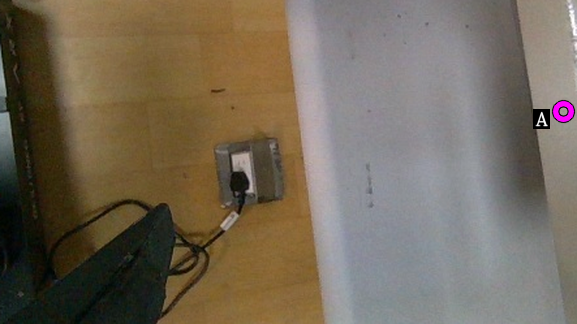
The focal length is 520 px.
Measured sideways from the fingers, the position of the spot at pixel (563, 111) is 3.2 cm right.
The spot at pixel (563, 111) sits 9.0 cm from the camera.
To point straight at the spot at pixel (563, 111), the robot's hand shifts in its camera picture up.
